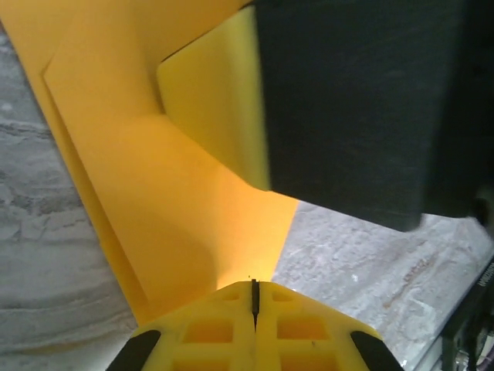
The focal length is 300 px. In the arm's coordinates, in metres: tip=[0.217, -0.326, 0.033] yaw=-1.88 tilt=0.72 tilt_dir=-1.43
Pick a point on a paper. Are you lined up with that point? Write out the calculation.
Paper: at (177, 216)
Going straight down, the gripper lands at: (221, 277)
Gap right in the picture ≈ -0.015 m
Gap up in the picture ≈ 0.025 m
Picture right, in the arm's axes = (cos(yaw), sin(yaw)) = (cos(-1.88), sin(-1.88)) = (-0.304, -0.953)
Picture up, in the arm's axes = (-sin(yaw), cos(yaw)) = (0.953, -0.304)
Move = gap right · picture right + gap up · picture up = -0.015 · (-0.304, -0.953) + 0.025 · (0.953, -0.304) = (0.028, 0.007) m
Target = tip + move = (0.217, -0.326) + (0.028, 0.007) = (0.245, -0.319) m
Distance to move = √(0.028² + 0.007²) = 0.029 m
Lined up (within 0.02 m)? 0.029 ≥ 0.02, so no
